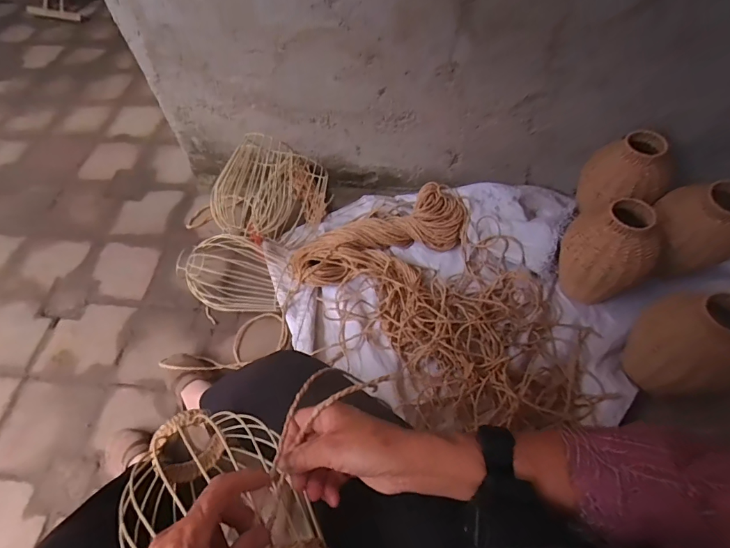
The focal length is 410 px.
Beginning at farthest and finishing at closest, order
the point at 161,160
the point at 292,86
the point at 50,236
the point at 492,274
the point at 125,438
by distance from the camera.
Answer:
the point at 161,160 → the point at 50,236 → the point at 492,274 → the point at 292,86 → the point at 125,438

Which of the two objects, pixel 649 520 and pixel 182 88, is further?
pixel 182 88

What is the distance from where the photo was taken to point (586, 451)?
31.7 cm

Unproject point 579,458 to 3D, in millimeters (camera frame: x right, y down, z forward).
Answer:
(162, 139, 315)

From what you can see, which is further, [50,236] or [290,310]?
[50,236]

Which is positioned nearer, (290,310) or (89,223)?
(290,310)

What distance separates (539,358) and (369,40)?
2.584 feet

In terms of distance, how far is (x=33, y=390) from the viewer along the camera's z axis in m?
0.948

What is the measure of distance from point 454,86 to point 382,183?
0.357m

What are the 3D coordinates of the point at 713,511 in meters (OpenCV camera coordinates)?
(0.222, 0.151, 0.267)

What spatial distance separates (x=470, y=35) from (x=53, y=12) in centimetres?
224.4

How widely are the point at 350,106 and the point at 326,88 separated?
0.248 feet

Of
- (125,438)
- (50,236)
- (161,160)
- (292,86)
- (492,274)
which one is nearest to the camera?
(125,438)

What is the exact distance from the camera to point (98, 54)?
1.806 meters

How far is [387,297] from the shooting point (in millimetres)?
1006

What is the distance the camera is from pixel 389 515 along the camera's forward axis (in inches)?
19.02

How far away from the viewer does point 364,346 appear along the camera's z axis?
939 mm

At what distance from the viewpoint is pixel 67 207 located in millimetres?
1262

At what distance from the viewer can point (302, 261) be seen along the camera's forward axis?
1.049 m

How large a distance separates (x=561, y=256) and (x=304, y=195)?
27.35 inches

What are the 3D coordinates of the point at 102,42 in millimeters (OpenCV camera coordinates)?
(-1197, -1054, 1854)

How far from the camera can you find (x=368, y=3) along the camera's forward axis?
0.819 m

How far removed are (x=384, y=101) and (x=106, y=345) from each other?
90.6 cm
